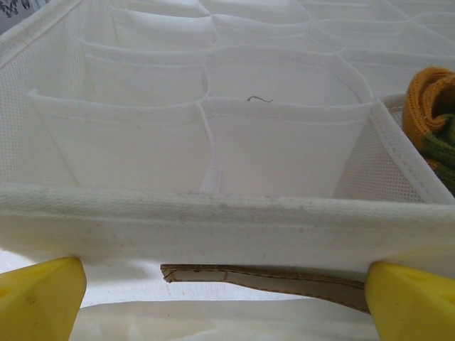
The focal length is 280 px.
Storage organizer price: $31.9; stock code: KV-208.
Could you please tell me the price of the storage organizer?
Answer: The storage organizer costs $31.9.
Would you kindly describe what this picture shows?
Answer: A white fabric organizer with mostly empty compartments is seen up close, with a rolled piece of colorful fabric at the right, a brown strip in front and two yellow gripper tips at the lower corners.
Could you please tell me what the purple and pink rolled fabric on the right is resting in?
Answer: It's actually orange and green.
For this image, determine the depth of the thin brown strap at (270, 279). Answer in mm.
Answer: 96
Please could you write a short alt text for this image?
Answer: Yellow gripper tips in front of a white divided fabric organizer.
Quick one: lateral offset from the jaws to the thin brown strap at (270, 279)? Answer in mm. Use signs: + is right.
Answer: 16
